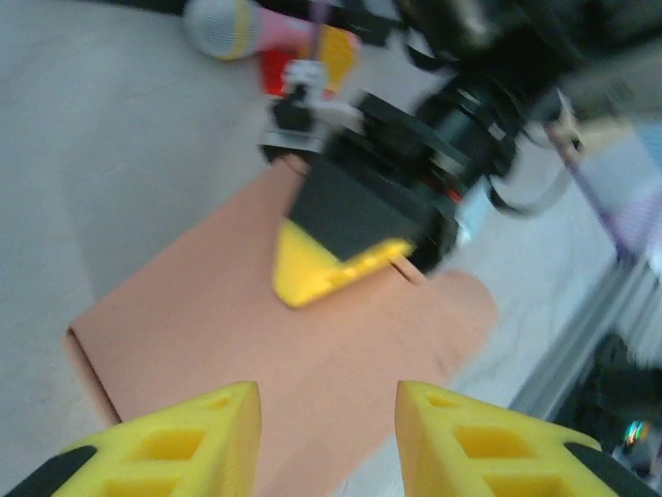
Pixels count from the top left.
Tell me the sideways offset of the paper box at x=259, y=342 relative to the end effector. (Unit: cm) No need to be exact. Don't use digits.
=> Three centimetres left
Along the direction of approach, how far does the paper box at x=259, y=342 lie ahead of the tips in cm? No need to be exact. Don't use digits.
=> Eight centimetres
